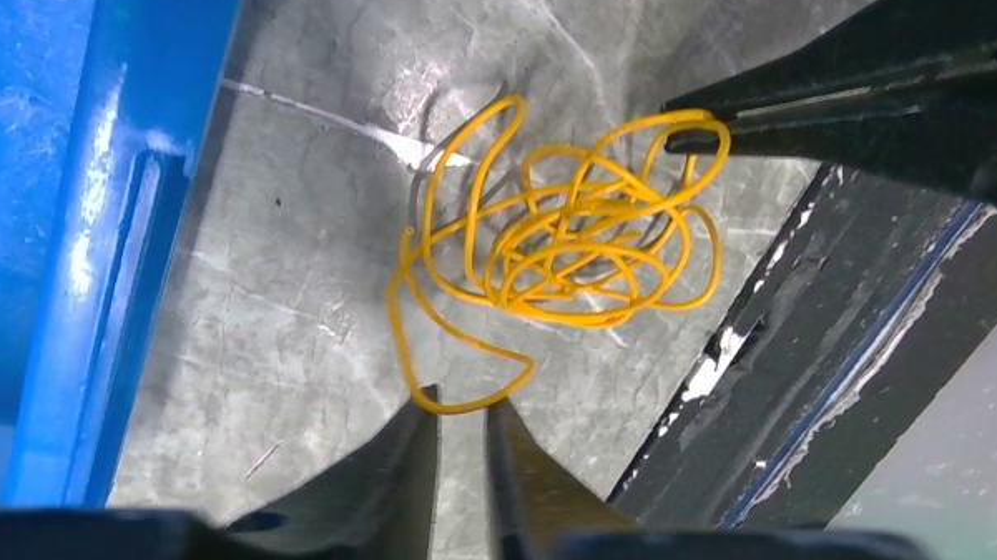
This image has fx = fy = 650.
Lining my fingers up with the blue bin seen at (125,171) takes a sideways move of 4.4 centimetres left.
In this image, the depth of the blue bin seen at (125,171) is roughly 8.8 centimetres.
